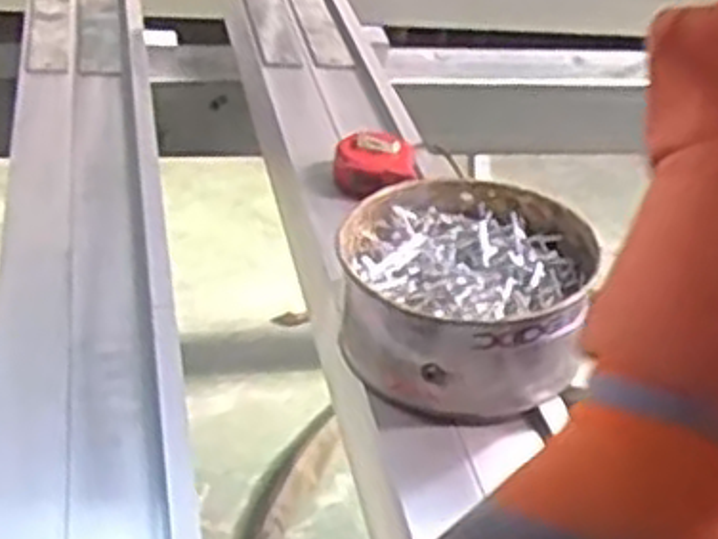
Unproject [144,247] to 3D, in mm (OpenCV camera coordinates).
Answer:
(-160, -16, 848)

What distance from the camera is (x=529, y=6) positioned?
110.49 inches

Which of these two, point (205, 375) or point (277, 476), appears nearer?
point (277, 476)

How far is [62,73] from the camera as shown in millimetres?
1132

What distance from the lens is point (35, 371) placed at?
711 mm

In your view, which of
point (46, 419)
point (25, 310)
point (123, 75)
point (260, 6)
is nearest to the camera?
point (46, 419)

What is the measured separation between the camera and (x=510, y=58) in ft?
4.855

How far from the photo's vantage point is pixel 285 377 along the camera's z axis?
170.9 cm

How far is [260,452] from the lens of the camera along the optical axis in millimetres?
1559

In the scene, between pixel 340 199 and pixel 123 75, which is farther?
pixel 123 75

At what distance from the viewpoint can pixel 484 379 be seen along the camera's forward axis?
709 mm

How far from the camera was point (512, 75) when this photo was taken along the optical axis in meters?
1.460

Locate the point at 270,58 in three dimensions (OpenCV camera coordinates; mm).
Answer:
(-93, -222, 1208)

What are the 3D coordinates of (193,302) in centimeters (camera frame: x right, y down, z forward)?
(-26.8, 5.4, 185.4)

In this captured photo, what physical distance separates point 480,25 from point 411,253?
2166 millimetres

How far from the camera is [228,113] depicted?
1.370 m

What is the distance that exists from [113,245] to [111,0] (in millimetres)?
545

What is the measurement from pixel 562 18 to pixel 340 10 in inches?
59.03

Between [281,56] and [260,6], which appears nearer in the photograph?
[281,56]

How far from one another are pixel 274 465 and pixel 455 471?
0.888m

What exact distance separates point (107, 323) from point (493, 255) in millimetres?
264

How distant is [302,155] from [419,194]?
453mm

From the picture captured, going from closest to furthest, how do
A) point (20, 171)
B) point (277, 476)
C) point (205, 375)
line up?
point (20, 171), point (277, 476), point (205, 375)
